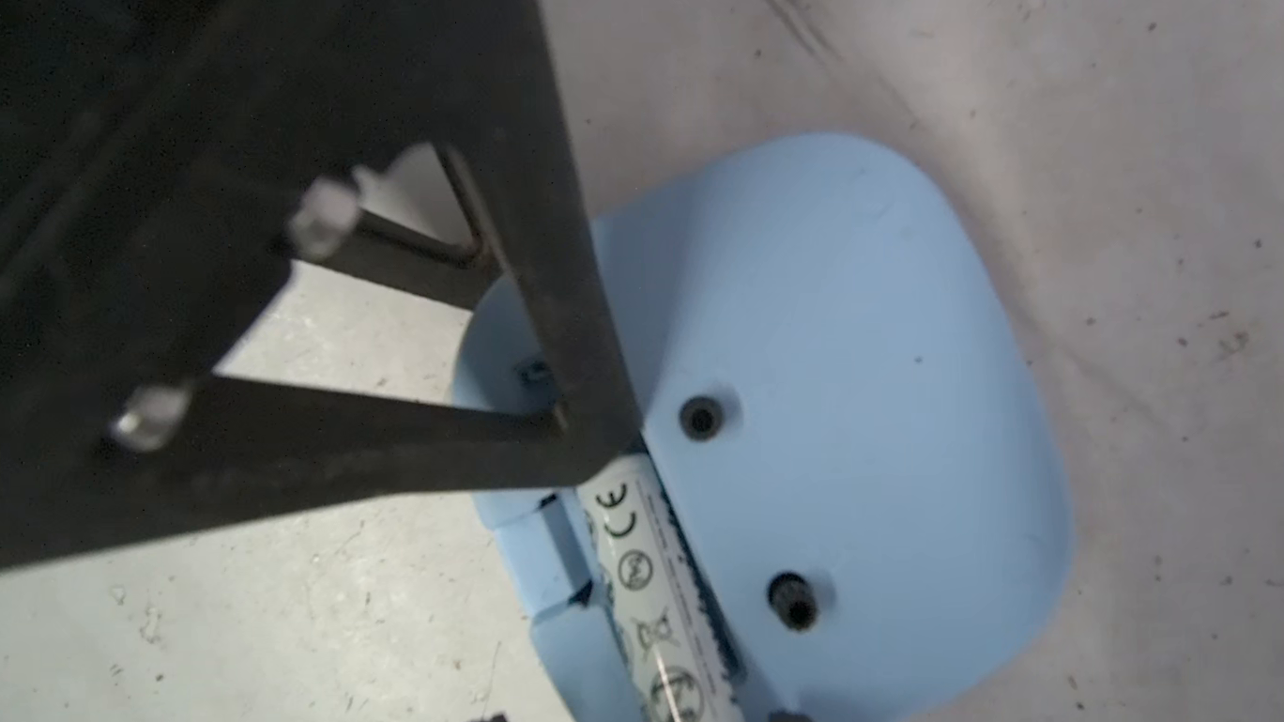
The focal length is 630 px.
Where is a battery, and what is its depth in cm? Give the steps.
Position in the image: (694, 720)
Opposite edges: (621, 648), (711, 620)
Span in the image = √((711 - 621)² + (648 - 620)²) = 94 px
Real span ≈ 1.4 cm
Distance from the camera = focal length · real span / span in the image = 630 · 1.4 / 94 = 9.4 cm
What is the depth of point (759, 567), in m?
0.100
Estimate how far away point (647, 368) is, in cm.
10.0
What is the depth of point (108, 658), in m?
0.146
